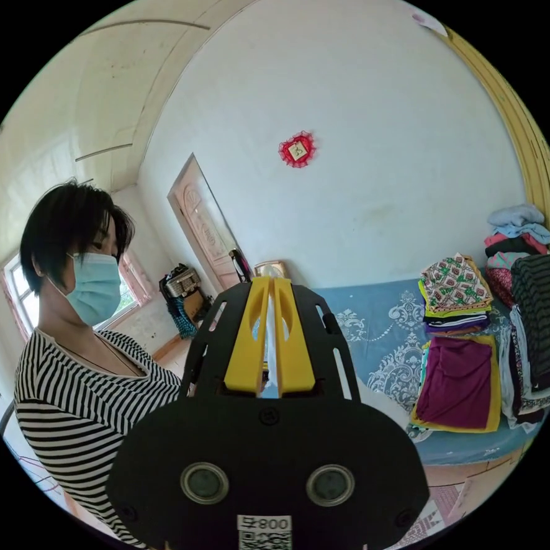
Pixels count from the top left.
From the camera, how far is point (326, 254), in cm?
I'd say 157.7 centimetres.

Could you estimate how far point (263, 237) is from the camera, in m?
About 1.904 metres.

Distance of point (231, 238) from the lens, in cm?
About 222.9 centimetres.

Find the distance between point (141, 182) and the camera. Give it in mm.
That's 2905 millimetres.

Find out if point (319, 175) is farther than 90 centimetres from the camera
Yes

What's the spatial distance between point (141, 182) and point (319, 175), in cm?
It's about 393.6 centimetres.

